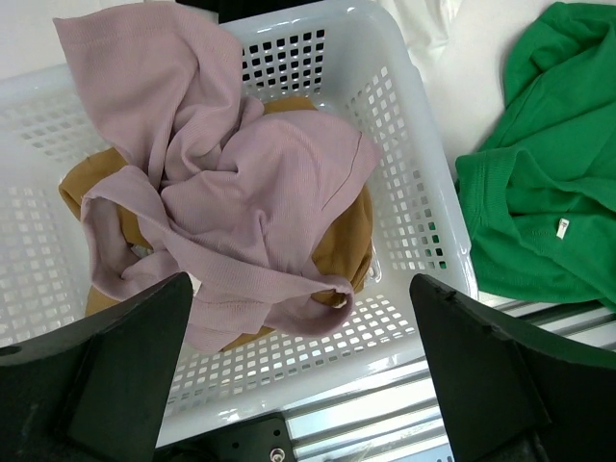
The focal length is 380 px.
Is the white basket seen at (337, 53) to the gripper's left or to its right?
Right.

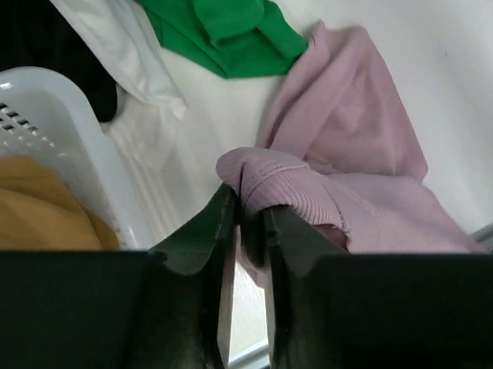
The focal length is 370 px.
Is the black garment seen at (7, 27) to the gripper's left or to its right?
Left.

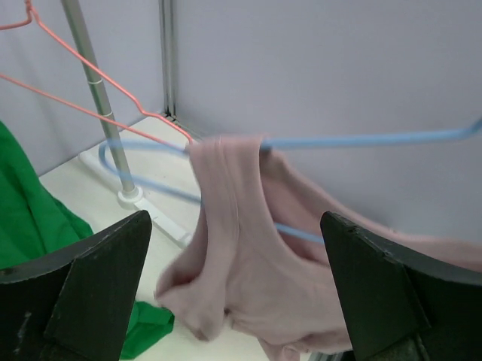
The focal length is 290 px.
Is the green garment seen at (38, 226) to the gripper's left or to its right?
Left.

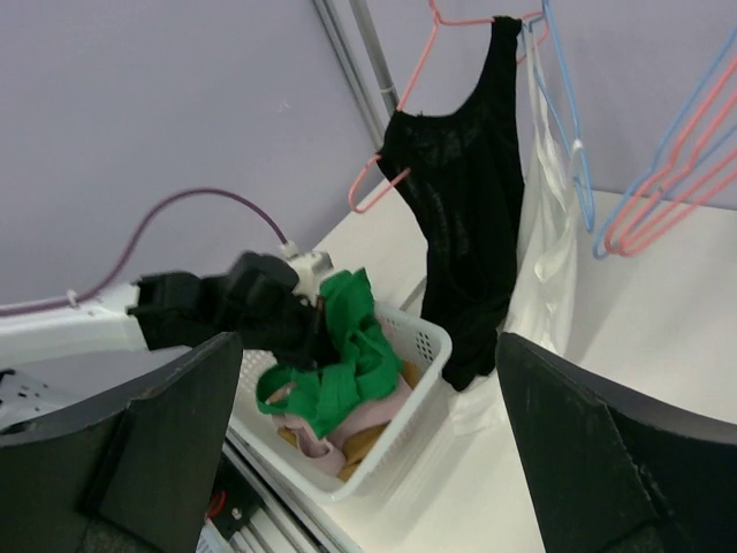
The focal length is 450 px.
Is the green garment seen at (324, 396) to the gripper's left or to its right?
Left.

